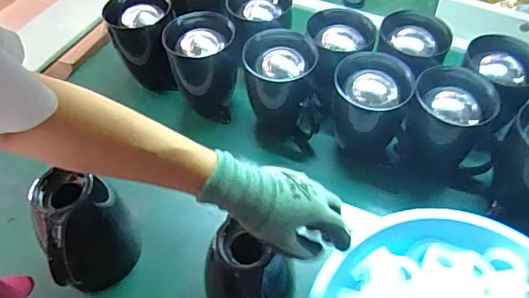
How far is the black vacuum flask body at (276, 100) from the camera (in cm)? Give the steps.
Opposite edges: (276, 29), (281, 145)
Physical span ≈ 22.1 cm
Span in the image = sqrt((281 - 276)^2 + (145 - 29)^2) = 116 px
Focal length ≈ 460 px
Distance = focal length * physical span / span in the image = 460 * 22.1 / 116 = 87.6 cm
